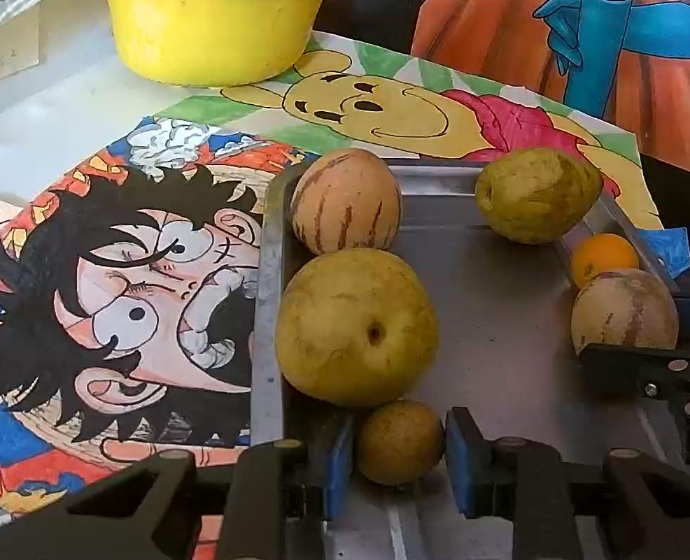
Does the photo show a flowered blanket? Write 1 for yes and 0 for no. 0
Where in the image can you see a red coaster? not in this picture
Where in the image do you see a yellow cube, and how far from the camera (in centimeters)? no yellow cube visible
Find a large yellow-green pear. Give the pixel, then the depth in centimeters. (x=356, y=326), 15 centimetres
Report the depth value at the striped pepino melon at (x=346, y=200). No need to be exact. 22 centimetres
